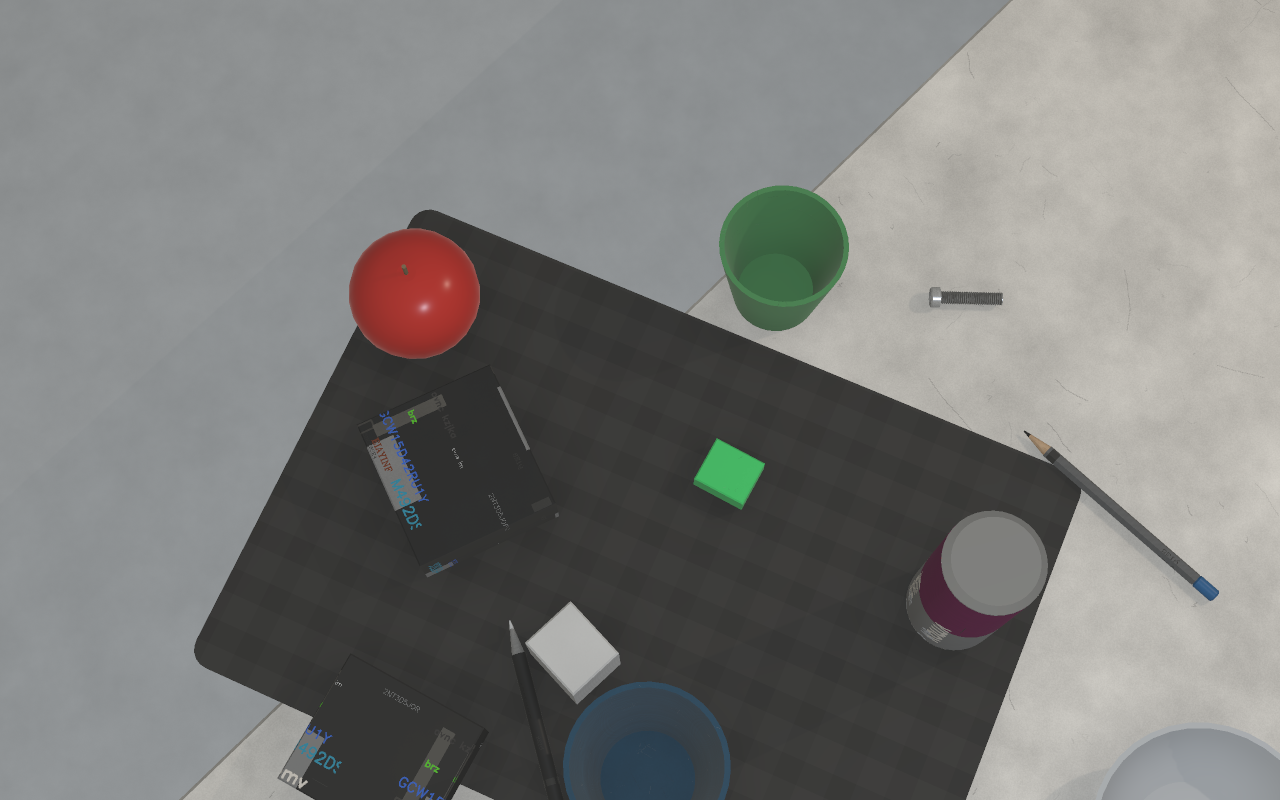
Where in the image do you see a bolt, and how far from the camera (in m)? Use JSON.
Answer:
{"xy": [963, 297], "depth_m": 1.019}

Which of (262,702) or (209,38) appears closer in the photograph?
(262,702)

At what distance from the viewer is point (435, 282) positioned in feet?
3.15

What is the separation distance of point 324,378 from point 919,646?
1021 mm

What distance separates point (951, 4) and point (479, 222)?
0.60 metres

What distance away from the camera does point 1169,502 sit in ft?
3.26

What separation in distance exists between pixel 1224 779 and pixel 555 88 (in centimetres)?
122.0

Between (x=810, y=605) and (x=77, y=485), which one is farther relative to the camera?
(x=77, y=485)

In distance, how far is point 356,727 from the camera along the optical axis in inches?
36.62

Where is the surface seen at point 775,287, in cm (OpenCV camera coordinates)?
(8.2, -6.8, 102.7)

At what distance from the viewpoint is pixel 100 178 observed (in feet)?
6.27

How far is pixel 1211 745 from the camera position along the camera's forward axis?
3.056 ft

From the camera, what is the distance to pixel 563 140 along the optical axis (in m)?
1.92

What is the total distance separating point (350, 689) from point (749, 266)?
343mm

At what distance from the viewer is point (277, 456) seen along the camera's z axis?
1.82 meters

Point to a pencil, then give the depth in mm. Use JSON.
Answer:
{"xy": [1126, 519], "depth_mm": 982}

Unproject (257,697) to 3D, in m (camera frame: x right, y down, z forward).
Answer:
(-0.393, 0.306, 1.748)

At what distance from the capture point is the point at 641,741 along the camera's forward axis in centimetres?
95.1

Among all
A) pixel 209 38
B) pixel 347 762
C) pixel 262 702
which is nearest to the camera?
pixel 347 762
